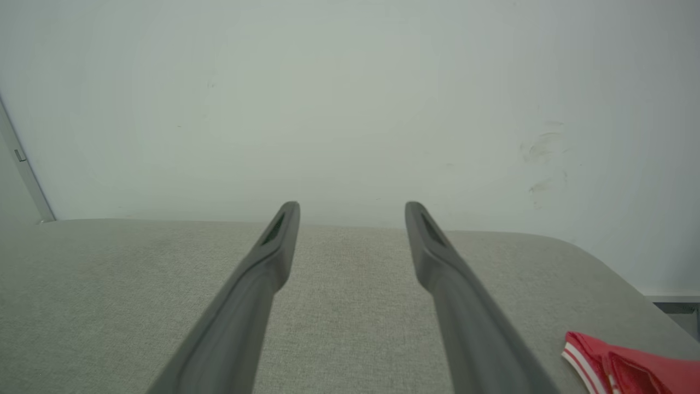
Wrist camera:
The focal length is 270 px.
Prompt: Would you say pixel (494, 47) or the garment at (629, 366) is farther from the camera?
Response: pixel (494, 47)

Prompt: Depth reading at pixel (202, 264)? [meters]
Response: 0.370

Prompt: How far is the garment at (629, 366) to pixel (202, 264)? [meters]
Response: 0.457

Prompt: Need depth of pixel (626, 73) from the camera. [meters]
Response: 0.513

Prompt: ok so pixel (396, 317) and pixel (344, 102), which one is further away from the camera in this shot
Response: pixel (344, 102)

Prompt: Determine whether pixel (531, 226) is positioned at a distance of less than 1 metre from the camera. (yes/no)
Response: yes

